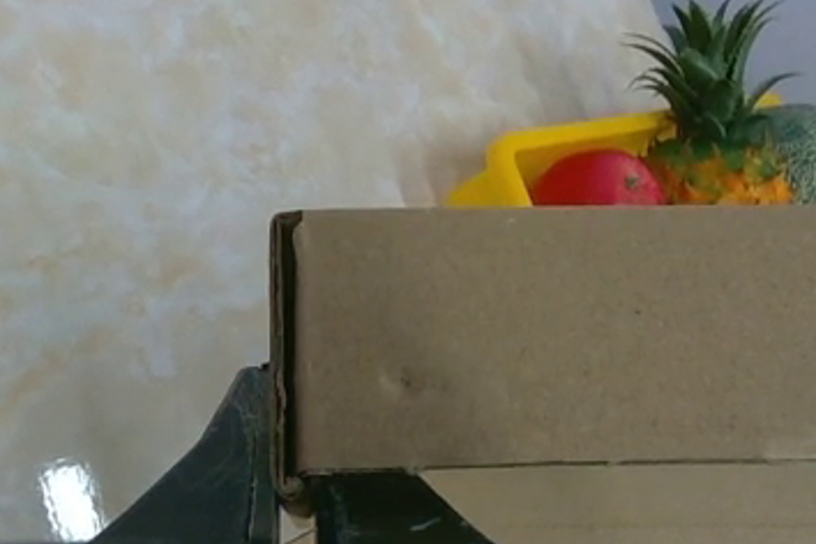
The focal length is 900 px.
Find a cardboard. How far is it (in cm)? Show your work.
Location: (807, 333)
Endpoints: (644, 210), (652, 461)
Size in pixels = sqrt((652 - 644)^2 + (461 - 210)^2) = 251 px
True size: about 2.8 cm
Depth = focal length * true size / size in pixels = 900 * 2.8 / 251 = 10.0 cm
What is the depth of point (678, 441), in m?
0.089
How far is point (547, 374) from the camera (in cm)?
9.3
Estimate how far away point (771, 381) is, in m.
0.092
